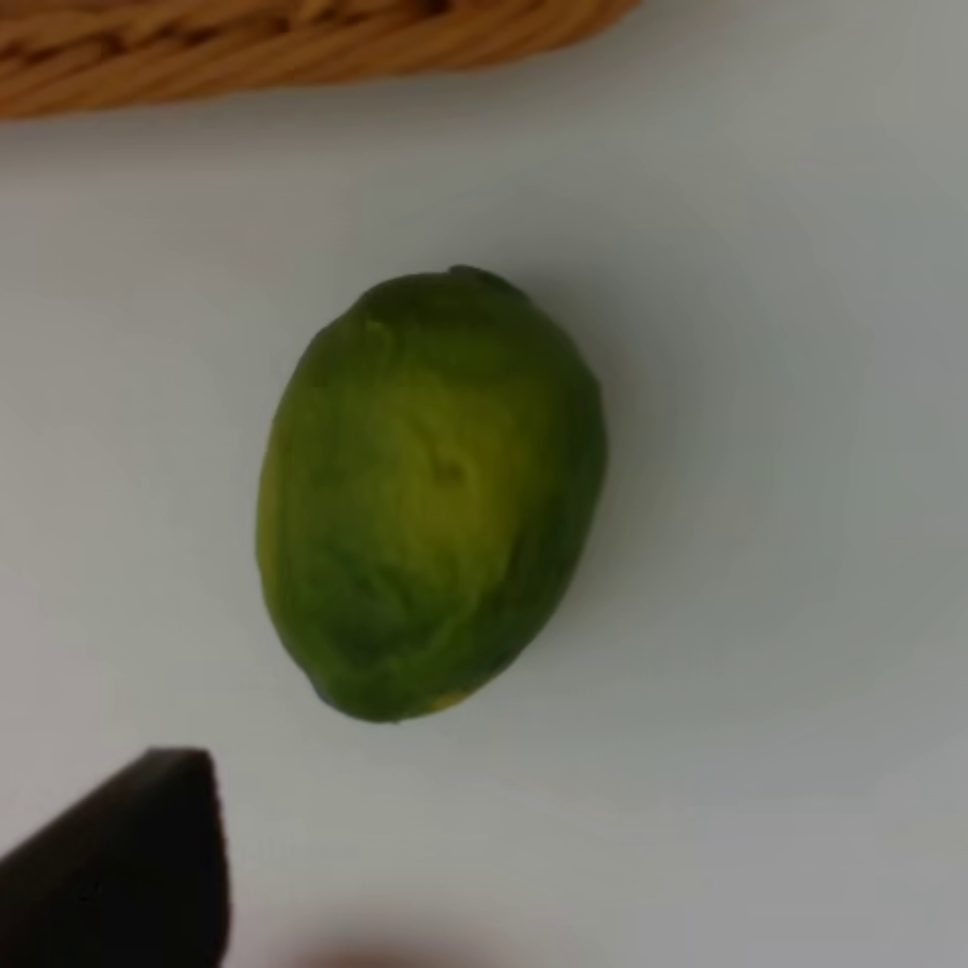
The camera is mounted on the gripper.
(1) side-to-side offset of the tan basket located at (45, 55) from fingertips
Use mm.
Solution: left: 101 mm
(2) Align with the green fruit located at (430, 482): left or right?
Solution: left
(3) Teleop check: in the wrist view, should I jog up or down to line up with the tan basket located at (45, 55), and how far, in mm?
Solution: up: 63 mm
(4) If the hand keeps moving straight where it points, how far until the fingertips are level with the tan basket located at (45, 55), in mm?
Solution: 124 mm
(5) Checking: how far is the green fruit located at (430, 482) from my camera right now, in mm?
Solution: 211 mm
